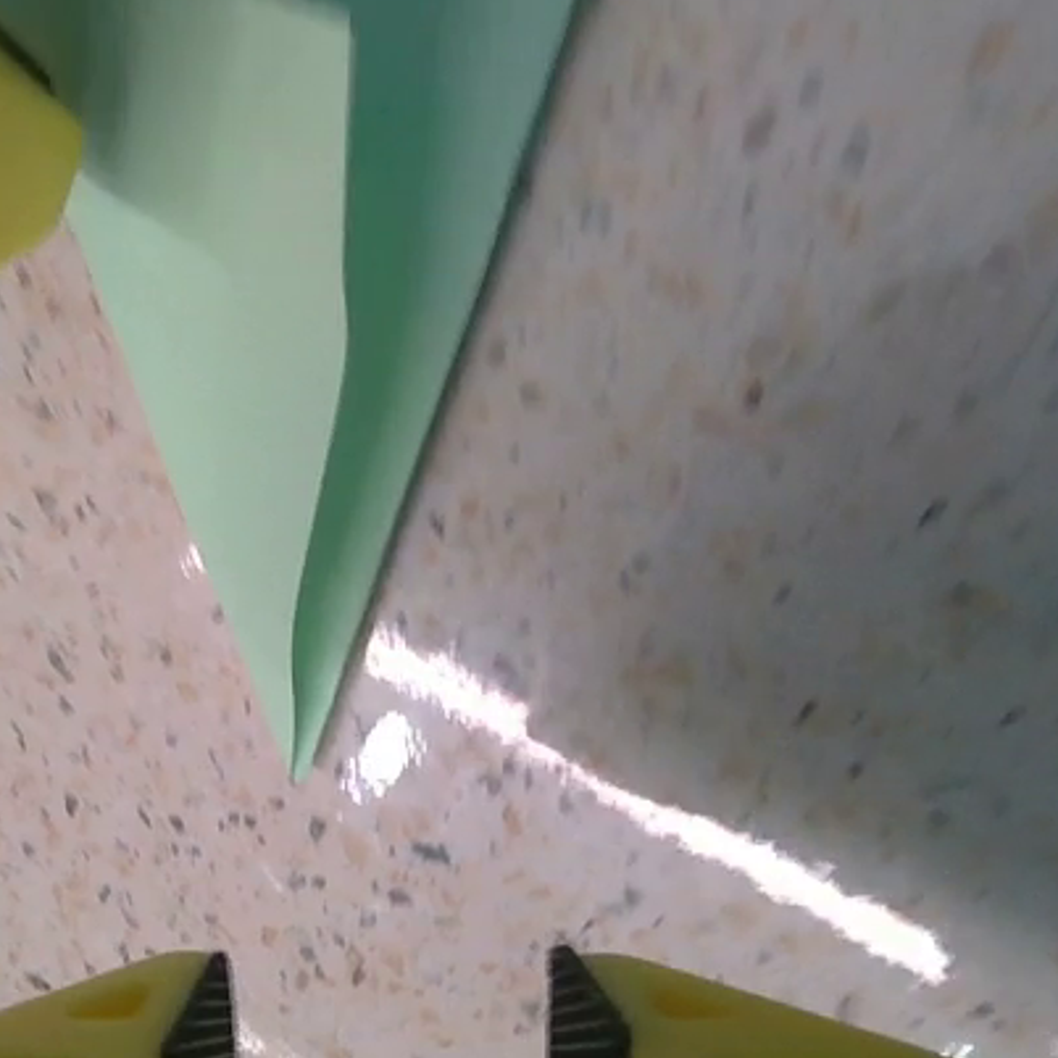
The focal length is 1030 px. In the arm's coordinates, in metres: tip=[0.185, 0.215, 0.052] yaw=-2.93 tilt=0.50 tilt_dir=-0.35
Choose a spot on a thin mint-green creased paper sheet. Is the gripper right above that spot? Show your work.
Thin mint-green creased paper sheet: at (303, 143)
Where the gripper would land: (544, 821)
Offset right in the picture ≈ -0.032 m
Offset up in the picture ≈ 0.086 m
Picture right, in the arm's axes = (cos(yaw), sin(yaw)) = (cos(-2.93), sin(-2.93)) = (-0.978, -0.210)
Picture up, in the arm's axes = (-sin(yaw), cos(yaw)) = (0.210, -0.978)
Move = offset right × picture right + offset up × picture up = -0.032 × (-0.978, -0.210) + 0.086 × (0.210, -0.978) = (0.049, -0.077) m
New position = tip + move = (0.185, 0.215) + (0.049, -0.077) = (0.234, 0.138) m
Distance to move = √(0.049² + (-0.077)²) = 0.091 m
Lined up (within 0.02 m)? 0.091 ≥ 0.02, so no
